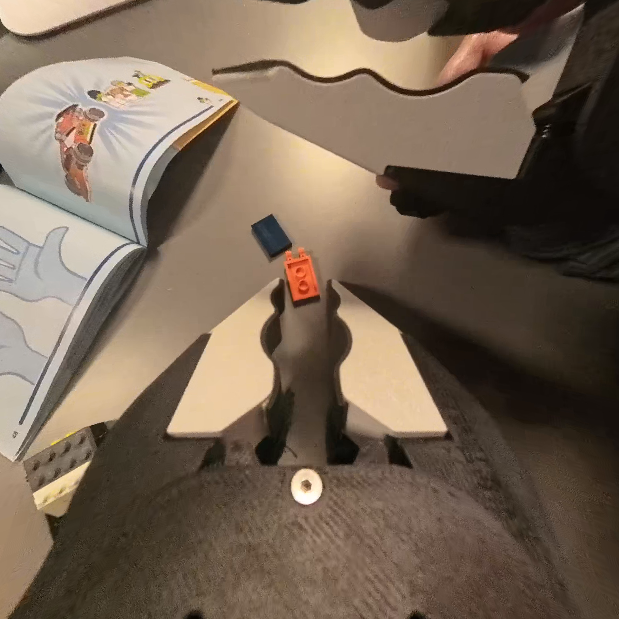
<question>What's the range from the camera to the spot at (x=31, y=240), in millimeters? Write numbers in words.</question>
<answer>one hundred forty-seven millimetres</answer>
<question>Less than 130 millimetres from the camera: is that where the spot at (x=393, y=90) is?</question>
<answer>yes</answer>
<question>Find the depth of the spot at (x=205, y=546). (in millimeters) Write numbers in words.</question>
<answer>forty-three millimetres</answer>
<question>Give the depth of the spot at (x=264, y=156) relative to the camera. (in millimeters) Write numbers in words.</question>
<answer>one hundred seventy-four millimetres</answer>
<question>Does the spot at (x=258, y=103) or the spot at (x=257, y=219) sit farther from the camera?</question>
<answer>the spot at (x=257, y=219)</answer>
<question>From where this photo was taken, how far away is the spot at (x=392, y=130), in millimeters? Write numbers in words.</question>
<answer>eighty millimetres</answer>
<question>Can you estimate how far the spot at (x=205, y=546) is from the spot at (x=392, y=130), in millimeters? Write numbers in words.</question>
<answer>one hundred ten millimetres</answer>
